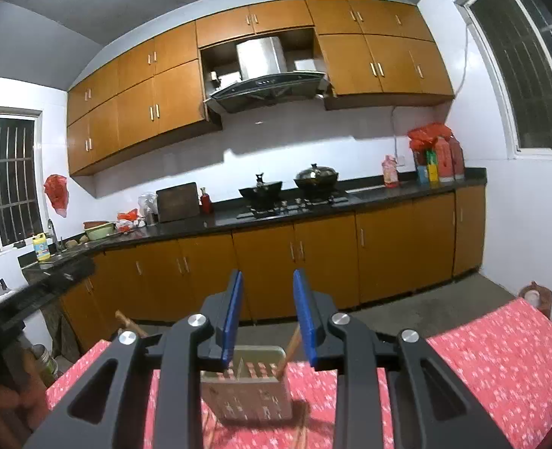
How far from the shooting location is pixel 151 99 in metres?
1.434

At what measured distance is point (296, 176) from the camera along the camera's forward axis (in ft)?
5.267

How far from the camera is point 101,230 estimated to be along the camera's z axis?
1766 mm

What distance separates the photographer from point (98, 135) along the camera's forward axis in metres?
1.511

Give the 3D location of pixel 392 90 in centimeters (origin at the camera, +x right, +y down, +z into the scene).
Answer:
(86.4, -97.1, 134.3)

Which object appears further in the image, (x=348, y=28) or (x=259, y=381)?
(x=348, y=28)

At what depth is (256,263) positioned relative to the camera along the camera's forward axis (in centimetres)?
143.1

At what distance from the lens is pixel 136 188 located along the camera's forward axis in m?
1.978

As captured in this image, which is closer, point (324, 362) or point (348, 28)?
point (324, 362)

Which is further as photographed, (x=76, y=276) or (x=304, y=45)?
(x=304, y=45)

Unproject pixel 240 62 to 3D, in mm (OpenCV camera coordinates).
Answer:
(-257, -1216, 1429)

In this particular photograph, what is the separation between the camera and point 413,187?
1437mm

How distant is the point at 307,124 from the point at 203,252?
1291mm

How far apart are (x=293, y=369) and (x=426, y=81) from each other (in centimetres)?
203.7

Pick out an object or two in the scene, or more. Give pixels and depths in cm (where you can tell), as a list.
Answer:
- wooden stick (292,345)
- grey floor (439,306): 123.6 cm

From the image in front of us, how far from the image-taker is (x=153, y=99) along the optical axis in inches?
56.47

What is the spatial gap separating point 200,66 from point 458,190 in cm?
207.9

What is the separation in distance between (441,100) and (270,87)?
1.512 meters
